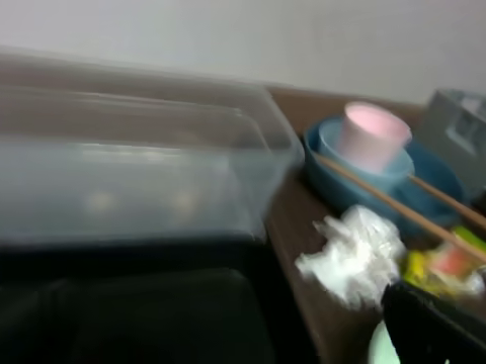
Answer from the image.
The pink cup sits 31 cm from the gripper's fingertips.
